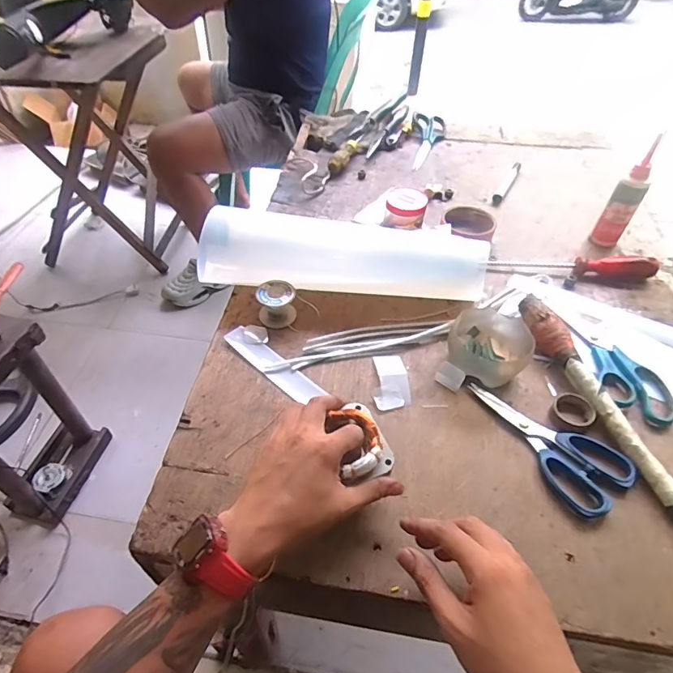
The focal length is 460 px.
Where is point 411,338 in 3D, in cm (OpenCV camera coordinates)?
(9.6, 0.4, 60.8)

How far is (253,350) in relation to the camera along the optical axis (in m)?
0.59

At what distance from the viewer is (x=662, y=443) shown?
522 millimetres

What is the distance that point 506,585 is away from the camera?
0.31 metres

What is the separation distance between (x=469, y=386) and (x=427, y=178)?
502 millimetres

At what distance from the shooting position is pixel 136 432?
1295mm

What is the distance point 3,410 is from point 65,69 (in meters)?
0.96

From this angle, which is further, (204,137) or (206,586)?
(204,137)

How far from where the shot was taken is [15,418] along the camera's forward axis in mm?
1286

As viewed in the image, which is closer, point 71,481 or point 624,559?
point 624,559

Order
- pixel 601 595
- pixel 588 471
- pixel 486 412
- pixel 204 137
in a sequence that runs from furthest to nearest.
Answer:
1. pixel 204 137
2. pixel 486 412
3. pixel 588 471
4. pixel 601 595

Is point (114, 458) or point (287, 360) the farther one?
point (114, 458)

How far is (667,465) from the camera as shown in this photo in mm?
501

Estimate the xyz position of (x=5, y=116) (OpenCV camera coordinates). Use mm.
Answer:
(-945, -624, 1304)

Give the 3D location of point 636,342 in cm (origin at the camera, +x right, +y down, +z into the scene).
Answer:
(38.2, 1.1, 61.9)

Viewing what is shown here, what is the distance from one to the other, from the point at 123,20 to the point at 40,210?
114.2 cm

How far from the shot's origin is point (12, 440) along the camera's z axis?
4.107 feet

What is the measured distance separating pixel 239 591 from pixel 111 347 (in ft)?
4.46

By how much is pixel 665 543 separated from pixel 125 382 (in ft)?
4.20

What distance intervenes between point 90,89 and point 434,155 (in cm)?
90.9

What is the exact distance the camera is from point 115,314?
160.1cm

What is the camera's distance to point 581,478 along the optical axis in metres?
0.47

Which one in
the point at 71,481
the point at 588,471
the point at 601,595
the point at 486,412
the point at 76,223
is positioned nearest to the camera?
the point at 601,595
